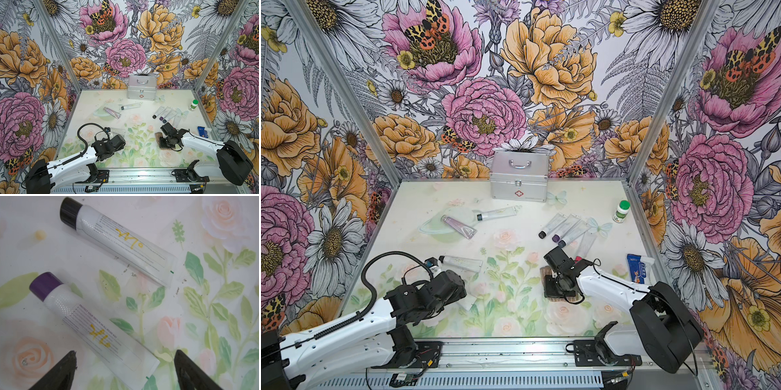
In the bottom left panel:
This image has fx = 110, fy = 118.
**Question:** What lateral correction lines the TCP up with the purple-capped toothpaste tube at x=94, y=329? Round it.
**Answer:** Left by 4 centimeters.

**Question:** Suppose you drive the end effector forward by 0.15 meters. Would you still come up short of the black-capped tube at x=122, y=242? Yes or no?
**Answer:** No.

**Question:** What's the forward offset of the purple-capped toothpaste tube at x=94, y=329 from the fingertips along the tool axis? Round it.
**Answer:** 3 centimeters.

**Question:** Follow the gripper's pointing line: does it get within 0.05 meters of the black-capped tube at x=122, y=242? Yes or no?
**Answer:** No.

